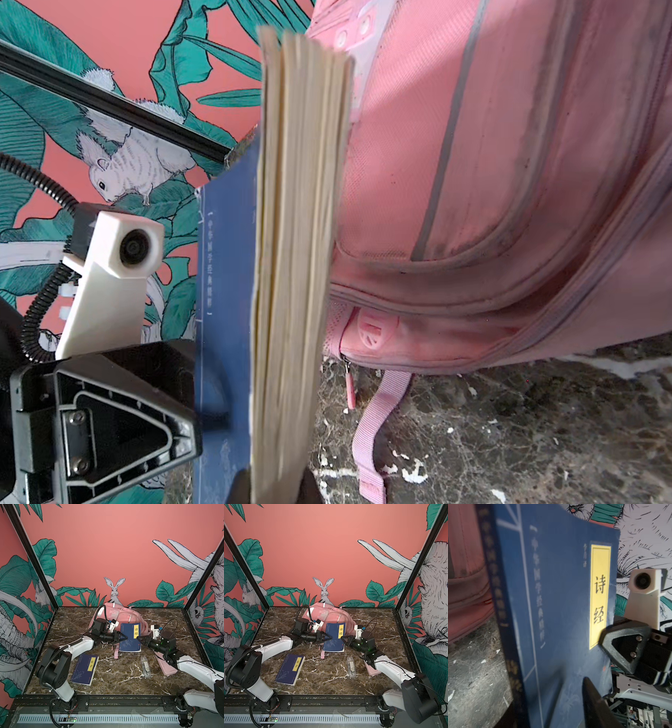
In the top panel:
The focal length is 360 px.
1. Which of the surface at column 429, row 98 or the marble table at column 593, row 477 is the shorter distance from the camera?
the marble table at column 593, row 477
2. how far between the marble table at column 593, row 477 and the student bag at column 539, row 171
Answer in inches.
5.5 inches
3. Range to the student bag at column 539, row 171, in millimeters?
195 millimeters
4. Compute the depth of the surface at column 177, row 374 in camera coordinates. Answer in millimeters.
194 millimeters
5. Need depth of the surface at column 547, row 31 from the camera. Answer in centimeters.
20.8 centimeters
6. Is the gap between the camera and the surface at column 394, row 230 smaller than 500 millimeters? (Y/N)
Y
